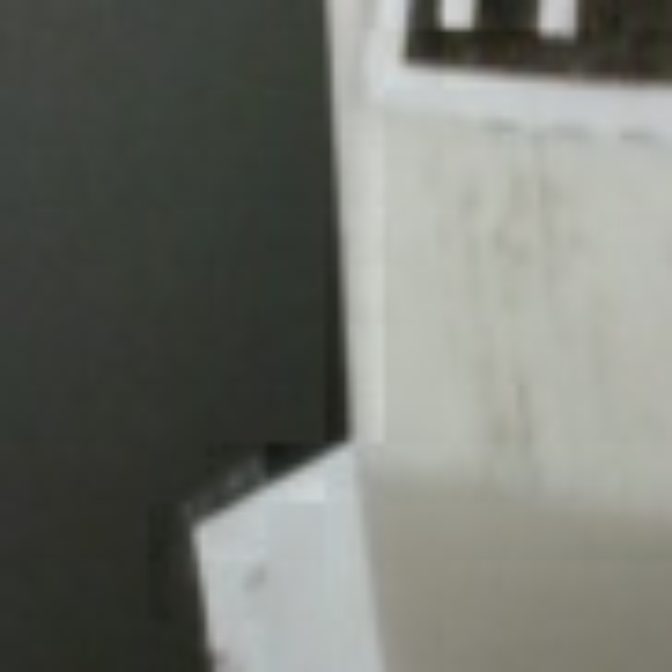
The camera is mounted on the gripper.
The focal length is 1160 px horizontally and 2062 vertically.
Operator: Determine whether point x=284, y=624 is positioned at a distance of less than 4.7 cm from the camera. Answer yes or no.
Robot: No
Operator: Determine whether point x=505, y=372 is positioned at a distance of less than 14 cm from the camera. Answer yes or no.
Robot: Yes
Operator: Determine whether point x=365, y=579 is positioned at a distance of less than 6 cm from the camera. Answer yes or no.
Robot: No
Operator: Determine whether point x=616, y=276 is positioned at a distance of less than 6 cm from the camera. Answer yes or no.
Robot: No
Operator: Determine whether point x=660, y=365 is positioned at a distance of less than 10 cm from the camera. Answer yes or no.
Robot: Yes
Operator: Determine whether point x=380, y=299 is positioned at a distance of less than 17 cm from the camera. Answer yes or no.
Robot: Yes
